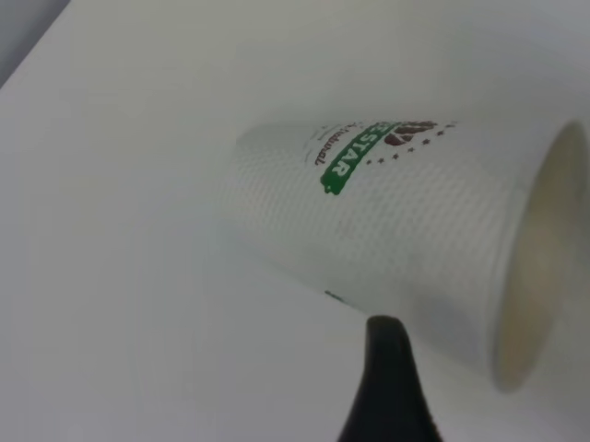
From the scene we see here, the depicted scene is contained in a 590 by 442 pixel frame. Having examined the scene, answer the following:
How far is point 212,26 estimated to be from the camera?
319mm

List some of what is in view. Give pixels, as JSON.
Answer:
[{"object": "cup", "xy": [396, 217]}]

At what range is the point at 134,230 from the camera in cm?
34.1

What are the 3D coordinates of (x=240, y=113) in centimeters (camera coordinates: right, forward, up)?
(-3.3, 30.8, 6.2)

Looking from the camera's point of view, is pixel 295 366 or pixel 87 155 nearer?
pixel 295 366

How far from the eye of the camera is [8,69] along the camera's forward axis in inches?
18.09

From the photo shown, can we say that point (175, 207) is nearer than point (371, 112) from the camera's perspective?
No

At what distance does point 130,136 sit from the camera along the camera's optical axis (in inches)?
13.63

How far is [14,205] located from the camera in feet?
1.302

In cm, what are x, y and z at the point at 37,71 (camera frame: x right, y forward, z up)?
(-18.5, 39.9, 11.0)

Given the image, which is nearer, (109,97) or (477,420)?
(477,420)

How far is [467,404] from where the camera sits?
249mm

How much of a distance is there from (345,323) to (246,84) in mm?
139

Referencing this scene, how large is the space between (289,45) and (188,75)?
67 millimetres

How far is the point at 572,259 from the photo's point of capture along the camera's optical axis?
0.230m

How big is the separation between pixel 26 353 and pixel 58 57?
0.202 m

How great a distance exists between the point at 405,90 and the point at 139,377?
0.219 m

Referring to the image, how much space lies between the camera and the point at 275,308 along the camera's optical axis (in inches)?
11.39
